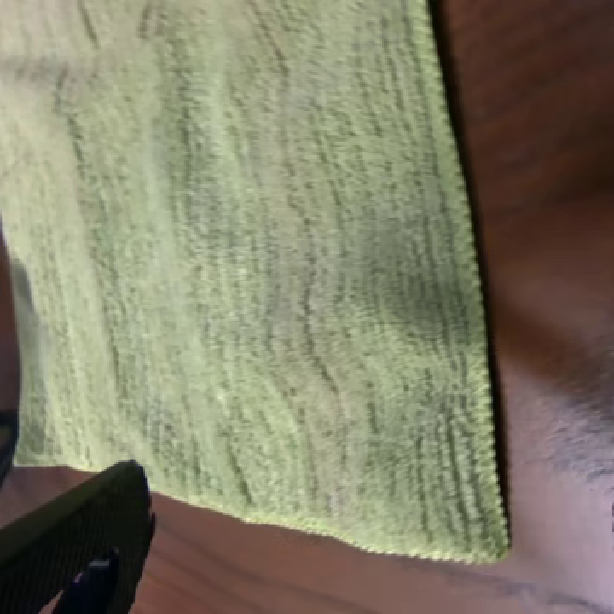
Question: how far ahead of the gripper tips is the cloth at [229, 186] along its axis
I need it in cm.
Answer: Still 9.3 centimeters.

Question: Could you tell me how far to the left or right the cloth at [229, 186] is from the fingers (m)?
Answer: 0.045 meters to the left, approximately.

